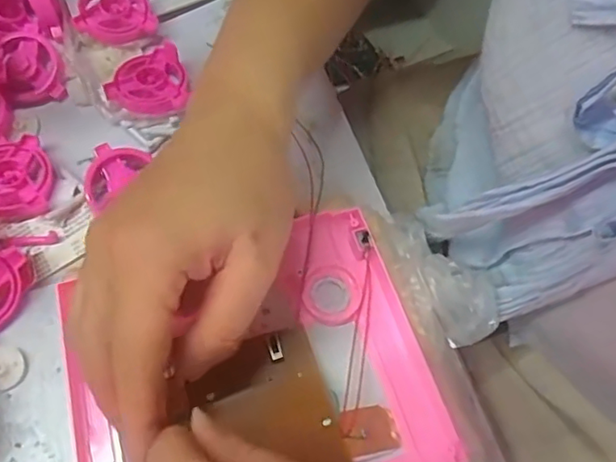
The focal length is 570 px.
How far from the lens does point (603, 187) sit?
24.2cm

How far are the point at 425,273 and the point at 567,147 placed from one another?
0.315 feet

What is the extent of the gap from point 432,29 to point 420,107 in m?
0.577

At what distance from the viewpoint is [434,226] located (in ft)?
1.069

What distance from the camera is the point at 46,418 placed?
0.996 feet

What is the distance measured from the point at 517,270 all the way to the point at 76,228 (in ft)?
0.820

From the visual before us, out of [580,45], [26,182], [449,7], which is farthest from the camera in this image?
[449,7]

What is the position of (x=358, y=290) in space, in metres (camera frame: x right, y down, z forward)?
(0.026, 0.030, 0.307)

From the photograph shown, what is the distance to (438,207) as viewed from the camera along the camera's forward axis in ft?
1.223

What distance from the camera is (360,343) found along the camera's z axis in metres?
0.296

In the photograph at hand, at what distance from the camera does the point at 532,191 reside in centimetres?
25.8

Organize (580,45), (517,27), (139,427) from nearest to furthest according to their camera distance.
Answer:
(139,427), (580,45), (517,27)

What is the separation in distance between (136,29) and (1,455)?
270 mm

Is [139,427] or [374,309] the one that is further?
[374,309]

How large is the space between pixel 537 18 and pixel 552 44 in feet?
0.053

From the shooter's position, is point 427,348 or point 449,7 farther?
point 449,7

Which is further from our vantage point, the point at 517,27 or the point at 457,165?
the point at 457,165

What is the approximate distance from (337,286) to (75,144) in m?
0.200

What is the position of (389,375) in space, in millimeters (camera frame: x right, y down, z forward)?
(39, 69, 290)

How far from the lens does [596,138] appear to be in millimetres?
229

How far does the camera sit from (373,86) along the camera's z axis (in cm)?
48.6

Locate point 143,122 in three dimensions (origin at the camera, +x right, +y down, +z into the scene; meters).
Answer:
(-0.109, -0.073, 0.368)

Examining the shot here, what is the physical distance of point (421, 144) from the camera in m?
0.456
